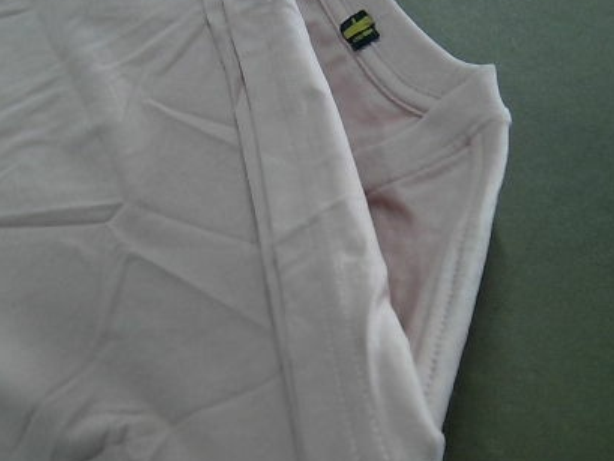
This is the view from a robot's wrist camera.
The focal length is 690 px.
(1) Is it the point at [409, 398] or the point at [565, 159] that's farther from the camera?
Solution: the point at [565, 159]
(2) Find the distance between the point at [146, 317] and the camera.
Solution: approx. 0.249 m
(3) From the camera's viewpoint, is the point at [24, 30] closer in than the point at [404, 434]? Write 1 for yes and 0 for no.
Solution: 0
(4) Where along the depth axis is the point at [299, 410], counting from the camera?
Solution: approx. 0.194 m
